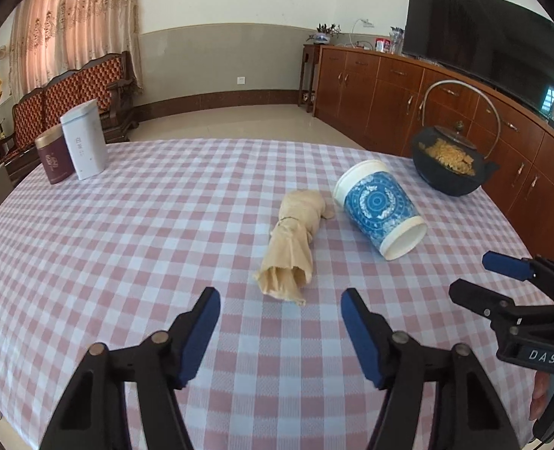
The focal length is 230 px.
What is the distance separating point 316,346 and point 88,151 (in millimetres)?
421

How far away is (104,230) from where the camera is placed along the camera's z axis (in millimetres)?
213

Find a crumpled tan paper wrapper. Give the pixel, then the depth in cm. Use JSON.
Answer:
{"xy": [291, 247], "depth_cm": 15.0}

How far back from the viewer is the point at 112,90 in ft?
4.047

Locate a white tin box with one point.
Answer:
(85, 141)

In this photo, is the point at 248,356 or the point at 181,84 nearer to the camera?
the point at 248,356

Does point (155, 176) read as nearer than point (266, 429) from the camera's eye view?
No

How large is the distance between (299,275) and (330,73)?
208.5cm

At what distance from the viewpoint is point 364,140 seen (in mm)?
1563

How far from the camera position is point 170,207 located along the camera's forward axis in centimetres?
24.8

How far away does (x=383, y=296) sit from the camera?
0.174 metres

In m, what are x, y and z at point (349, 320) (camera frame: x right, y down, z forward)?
(0.033, 0.044, 0.097)

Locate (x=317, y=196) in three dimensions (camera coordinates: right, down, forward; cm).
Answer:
(4.1, -3.0, 23.4)

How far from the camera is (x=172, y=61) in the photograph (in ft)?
5.590

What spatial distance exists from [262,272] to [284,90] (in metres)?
2.682

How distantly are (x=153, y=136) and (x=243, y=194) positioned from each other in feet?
6.032

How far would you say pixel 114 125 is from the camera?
52.98 inches

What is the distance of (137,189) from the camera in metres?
0.274

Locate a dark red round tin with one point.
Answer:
(54, 160)

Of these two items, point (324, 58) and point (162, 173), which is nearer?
point (162, 173)
